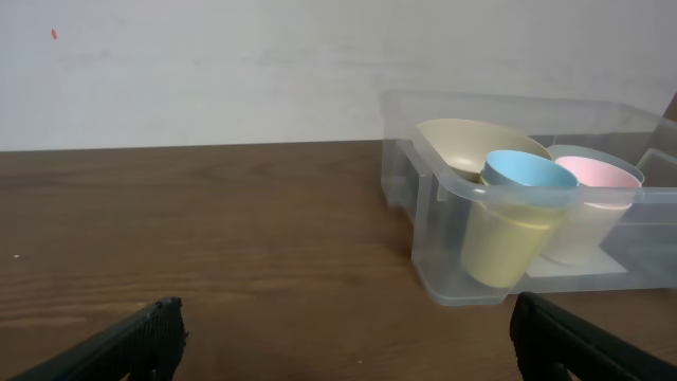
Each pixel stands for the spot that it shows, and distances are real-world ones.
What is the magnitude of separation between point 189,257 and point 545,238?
33.1 cm

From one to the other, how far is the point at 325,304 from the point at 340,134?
1.257 ft

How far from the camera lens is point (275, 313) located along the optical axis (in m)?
0.297

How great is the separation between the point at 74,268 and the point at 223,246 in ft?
0.442

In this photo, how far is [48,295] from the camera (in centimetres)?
29.1

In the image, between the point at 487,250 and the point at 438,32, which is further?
the point at 438,32

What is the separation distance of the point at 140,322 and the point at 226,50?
51.6 centimetres

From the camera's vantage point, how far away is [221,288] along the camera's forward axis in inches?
12.45

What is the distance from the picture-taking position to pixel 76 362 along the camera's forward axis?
2.40 inches

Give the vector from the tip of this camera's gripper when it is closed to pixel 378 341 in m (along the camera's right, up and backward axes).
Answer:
(0.032, -0.090, -0.187)

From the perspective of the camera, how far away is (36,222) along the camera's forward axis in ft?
1.223

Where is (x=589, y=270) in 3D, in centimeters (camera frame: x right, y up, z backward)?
(24.7, -7.9, -33.7)

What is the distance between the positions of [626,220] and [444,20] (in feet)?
1.388

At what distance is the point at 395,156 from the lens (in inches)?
15.97

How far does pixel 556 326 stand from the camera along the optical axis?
7.0 centimetres

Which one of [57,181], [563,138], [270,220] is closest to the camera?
[270,220]

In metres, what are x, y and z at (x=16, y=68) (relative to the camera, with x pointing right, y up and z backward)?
(-0.444, 0.167, -0.466)

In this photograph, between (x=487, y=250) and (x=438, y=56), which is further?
(x=438, y=56)

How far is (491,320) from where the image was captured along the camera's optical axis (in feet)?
1.015

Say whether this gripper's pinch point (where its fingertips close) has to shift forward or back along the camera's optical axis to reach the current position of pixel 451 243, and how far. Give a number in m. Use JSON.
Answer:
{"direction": "forward", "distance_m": 0.192}

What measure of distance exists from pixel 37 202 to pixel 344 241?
369 millimetres

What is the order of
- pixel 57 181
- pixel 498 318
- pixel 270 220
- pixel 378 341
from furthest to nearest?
pixel 57 181 → pixel 270 220 → pixel 378 341 → pixel 498 318

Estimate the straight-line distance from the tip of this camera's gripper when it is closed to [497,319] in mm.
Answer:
42

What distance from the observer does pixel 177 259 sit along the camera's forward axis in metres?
0.342

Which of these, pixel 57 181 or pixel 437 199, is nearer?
pixel 437 199

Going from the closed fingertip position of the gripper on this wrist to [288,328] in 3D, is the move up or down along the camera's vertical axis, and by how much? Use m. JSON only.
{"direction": "down", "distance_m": 0.081}

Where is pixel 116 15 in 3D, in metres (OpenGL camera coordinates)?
(-0.304, 0.238, -0.462)
